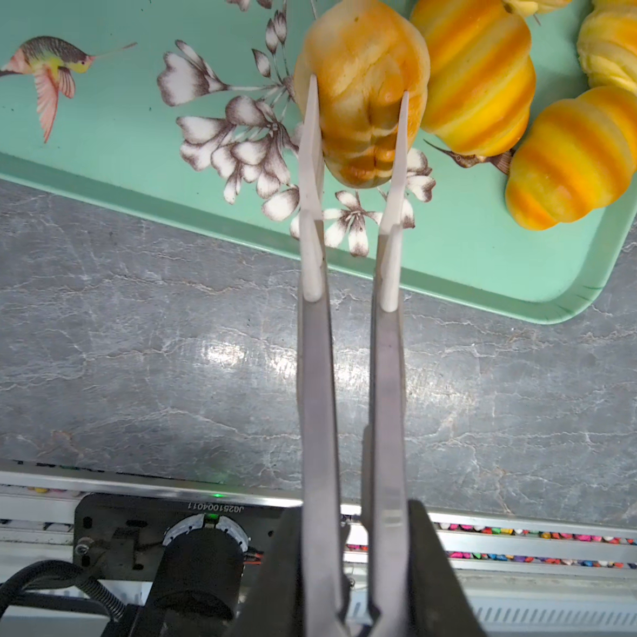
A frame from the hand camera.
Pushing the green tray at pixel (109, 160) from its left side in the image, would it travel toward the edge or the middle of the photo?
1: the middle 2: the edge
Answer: 1
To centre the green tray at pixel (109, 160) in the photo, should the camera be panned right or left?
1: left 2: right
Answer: 1
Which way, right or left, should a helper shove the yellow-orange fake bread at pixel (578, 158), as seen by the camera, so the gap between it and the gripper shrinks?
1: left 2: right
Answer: 1
